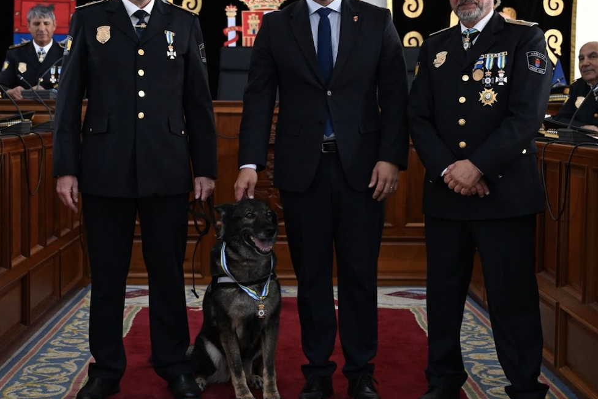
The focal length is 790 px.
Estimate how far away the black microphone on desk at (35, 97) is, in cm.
432.4
